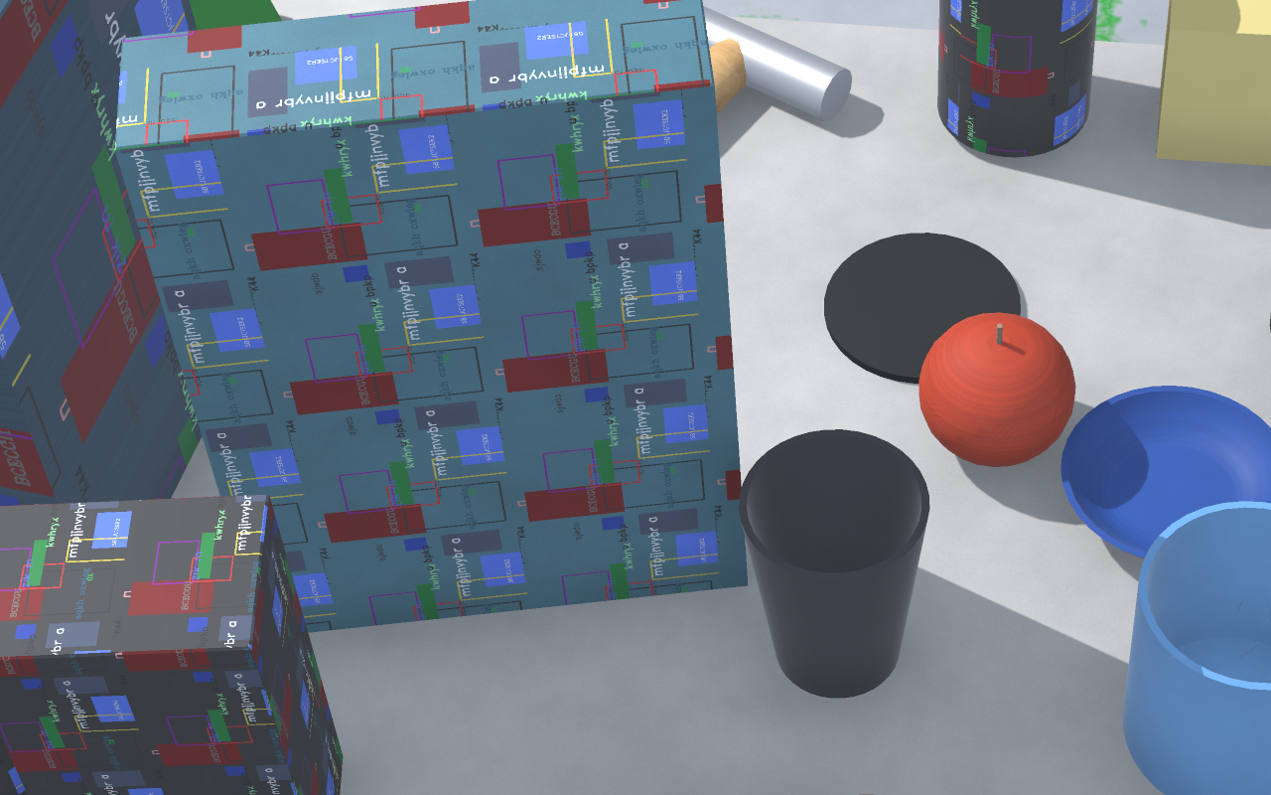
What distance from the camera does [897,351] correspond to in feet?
3.860

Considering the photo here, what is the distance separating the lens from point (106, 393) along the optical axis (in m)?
1.076

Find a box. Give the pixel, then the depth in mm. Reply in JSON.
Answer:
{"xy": [452, 296], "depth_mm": 959}

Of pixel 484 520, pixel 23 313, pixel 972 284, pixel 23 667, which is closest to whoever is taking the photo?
pixel 23 667

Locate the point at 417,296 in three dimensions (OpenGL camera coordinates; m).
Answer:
(-0.078, 0.036, -0.958)

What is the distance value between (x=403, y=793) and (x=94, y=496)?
6.84 inches

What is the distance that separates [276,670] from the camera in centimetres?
93.6

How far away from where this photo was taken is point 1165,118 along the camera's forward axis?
4.026 ft

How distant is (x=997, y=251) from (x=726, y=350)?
26.3cm

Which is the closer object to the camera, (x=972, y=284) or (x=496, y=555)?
(x=496, y=555)

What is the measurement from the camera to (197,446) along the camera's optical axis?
3.855ft

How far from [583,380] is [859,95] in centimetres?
34.5

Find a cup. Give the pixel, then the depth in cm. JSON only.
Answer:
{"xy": [835, 529], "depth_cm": 106.7}

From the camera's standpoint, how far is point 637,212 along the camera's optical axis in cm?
93.4

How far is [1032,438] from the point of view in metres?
1.102

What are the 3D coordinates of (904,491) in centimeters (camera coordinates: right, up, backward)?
(10.3, -3.6, -103.0)

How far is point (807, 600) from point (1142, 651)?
12.4cm

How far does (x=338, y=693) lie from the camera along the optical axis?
1.085 meters

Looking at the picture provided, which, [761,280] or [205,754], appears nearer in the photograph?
[205,754]
